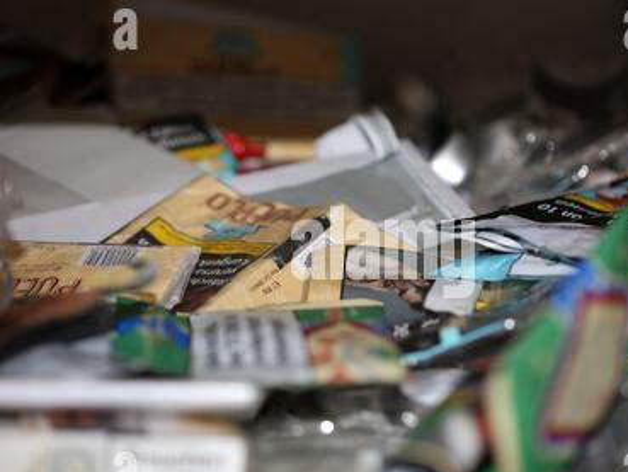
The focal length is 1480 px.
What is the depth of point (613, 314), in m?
0.554
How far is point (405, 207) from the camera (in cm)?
78.5
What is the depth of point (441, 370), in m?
0.618
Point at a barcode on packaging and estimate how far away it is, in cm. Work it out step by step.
Location: (108, 256)
Edge pixels: (80, 259), (138, 251)
Apparent size = √((138 - 80)² + (259 - 251)²) = 59 px
Actual size ≈ 2.8 cm
Distance from the camera = focal length × actual size / apparent size = 1480 × 2.8 / 59 = 70.2 cm
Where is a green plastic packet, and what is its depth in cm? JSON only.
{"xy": [567, 367], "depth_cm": 54.0}
